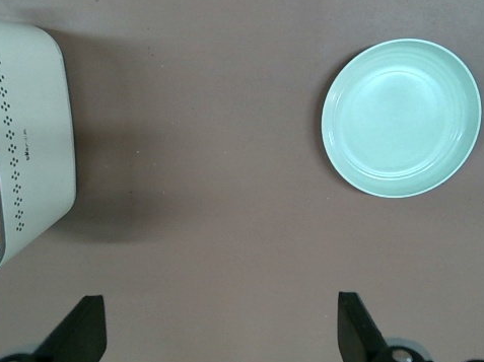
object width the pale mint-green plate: 19.9 centimeters.
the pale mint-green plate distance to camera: 50.0 centimeters.
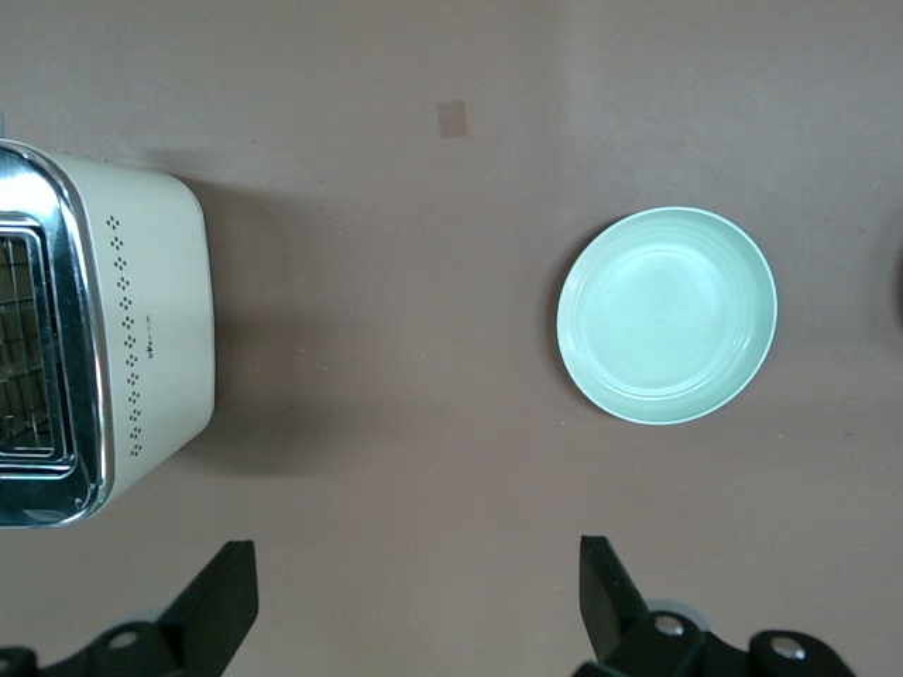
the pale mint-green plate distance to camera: 50.4 centimeters.
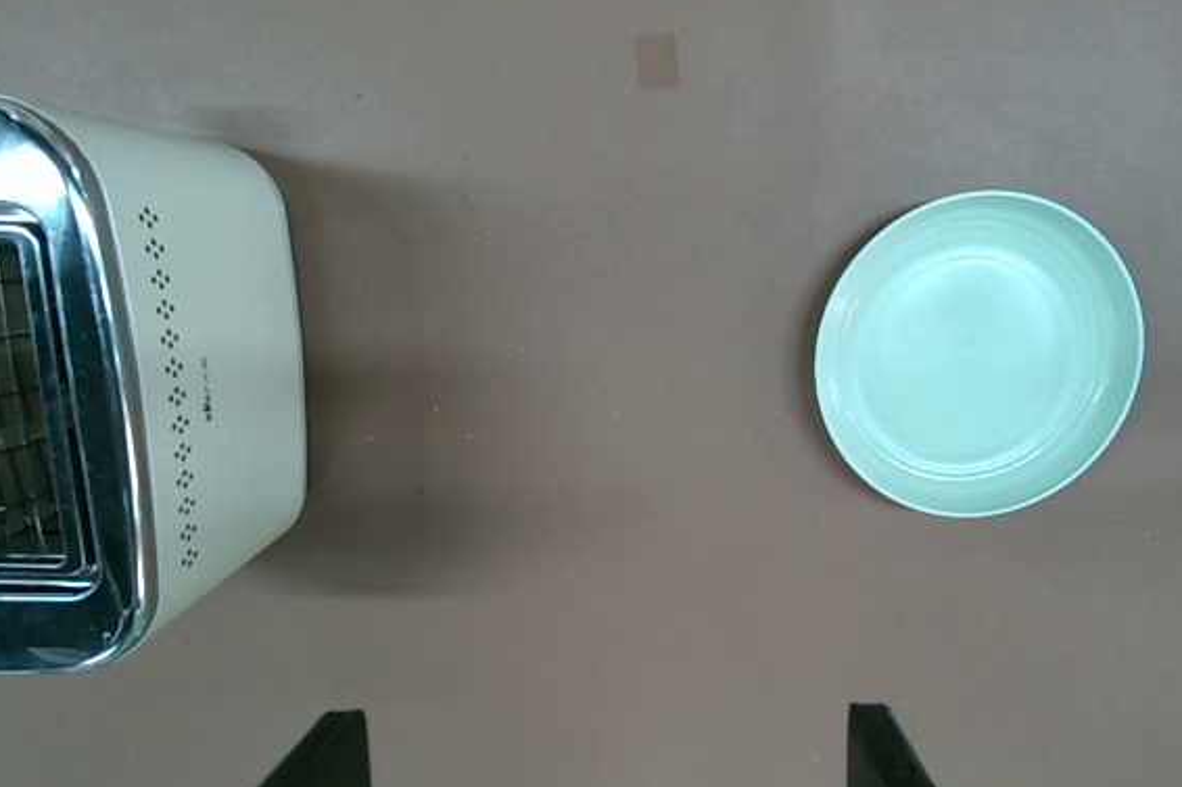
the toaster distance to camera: 34.4 centimeters.
